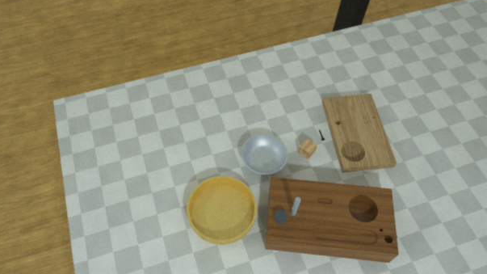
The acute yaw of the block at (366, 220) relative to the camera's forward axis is 87 deg.
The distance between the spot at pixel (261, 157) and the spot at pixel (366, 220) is 9.1 inches.
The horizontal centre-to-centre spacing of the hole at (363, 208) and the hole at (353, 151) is 5.3 inches.
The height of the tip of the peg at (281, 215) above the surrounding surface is 0.5 inches.
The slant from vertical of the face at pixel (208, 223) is 90 deg.
